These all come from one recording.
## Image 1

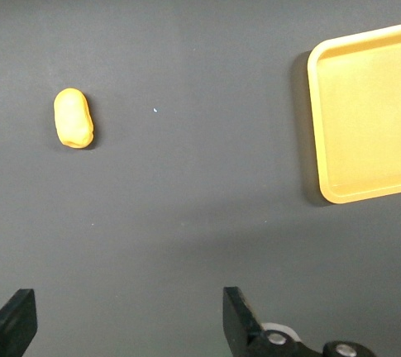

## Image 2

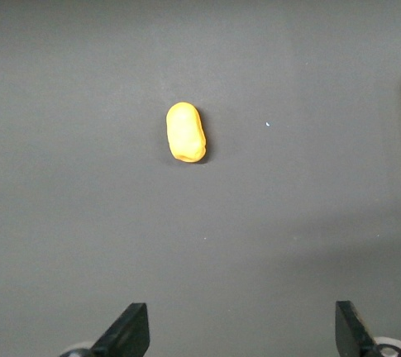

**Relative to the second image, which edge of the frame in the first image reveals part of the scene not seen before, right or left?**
Right.

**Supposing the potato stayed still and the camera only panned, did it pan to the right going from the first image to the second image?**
No.

